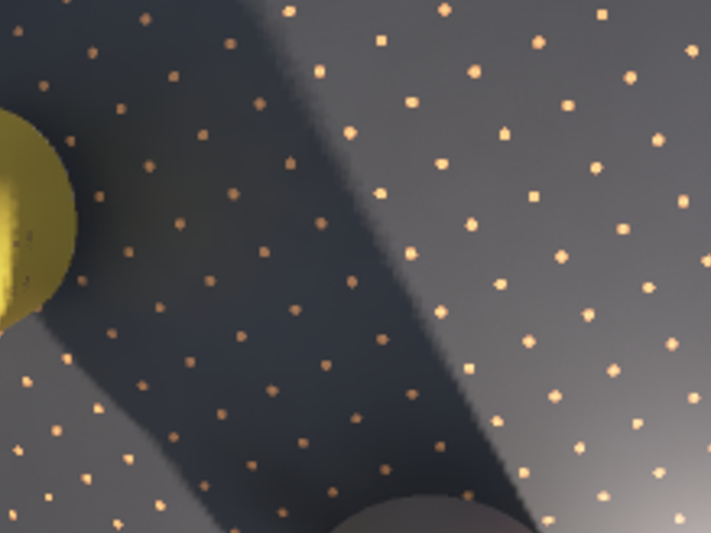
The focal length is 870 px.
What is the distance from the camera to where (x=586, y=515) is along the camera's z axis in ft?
0.67

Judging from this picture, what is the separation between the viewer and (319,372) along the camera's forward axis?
203 millimetres

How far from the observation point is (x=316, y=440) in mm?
208

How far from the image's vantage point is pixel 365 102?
0.19m

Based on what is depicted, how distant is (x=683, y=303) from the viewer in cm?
18.7

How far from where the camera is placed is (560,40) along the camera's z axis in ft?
0.58
